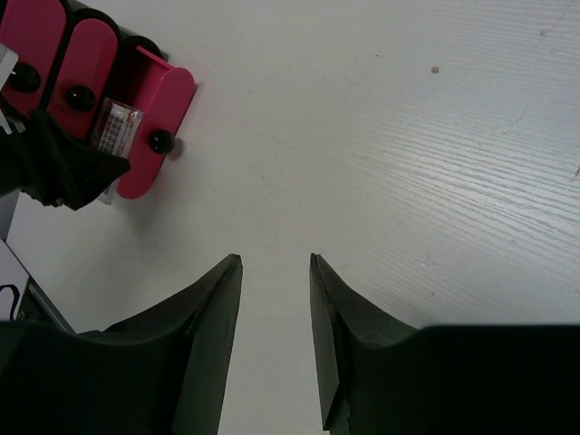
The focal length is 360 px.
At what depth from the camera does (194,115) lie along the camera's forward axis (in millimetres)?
442

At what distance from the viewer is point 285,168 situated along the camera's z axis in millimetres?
362

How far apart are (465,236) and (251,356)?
0.236 meters

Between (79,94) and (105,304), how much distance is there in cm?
29.2

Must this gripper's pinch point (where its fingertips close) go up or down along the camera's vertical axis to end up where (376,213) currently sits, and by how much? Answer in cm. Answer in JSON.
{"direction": "up", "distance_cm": 2.5}

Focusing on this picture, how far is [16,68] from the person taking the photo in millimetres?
356

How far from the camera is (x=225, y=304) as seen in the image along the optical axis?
113 millimetres

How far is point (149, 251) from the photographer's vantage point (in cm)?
47.0

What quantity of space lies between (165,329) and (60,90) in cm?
44.4

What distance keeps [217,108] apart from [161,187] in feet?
0.423

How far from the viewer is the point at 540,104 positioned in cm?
24.7

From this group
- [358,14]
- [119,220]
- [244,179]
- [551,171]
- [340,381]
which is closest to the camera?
[340,381]

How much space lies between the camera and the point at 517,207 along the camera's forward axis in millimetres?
249

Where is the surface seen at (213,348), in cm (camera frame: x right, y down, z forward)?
(-2.1, 3.4, 9.7)

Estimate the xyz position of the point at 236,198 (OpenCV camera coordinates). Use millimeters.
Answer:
(-60, -27, 394)

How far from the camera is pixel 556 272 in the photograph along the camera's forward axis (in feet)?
0.769

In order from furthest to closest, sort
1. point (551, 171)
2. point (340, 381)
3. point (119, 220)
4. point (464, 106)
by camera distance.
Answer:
point (119, 220), point (464, 106), point (551, 171), point (340, 381)

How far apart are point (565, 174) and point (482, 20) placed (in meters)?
0.134

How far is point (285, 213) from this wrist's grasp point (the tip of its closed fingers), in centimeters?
20.9

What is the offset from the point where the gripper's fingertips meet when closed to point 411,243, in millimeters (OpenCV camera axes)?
(105, 0, 138)

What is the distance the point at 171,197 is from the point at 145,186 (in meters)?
0.040

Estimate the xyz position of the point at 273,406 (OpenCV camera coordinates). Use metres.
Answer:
(-0.017, 0.180, 0.345)

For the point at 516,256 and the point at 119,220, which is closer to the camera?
the point at 516,256

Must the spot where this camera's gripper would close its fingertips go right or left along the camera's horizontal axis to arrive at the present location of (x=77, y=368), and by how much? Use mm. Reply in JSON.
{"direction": "left", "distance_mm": 19}

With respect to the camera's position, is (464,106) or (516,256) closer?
(516,256)

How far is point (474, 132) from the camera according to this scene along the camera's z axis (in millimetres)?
268
